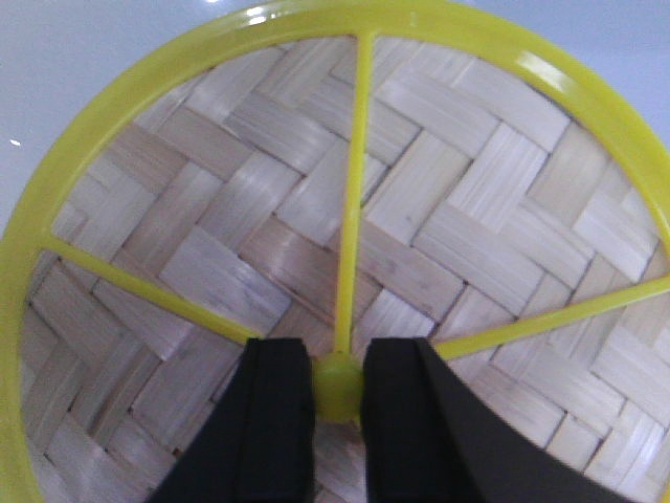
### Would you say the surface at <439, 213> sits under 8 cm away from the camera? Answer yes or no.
No

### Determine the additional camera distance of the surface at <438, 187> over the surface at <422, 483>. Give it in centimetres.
6.2

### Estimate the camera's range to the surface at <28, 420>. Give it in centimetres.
14.1

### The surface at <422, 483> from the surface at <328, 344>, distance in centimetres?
5.3

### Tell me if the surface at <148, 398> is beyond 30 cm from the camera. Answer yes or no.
No

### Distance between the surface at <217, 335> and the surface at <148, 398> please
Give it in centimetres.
2.3

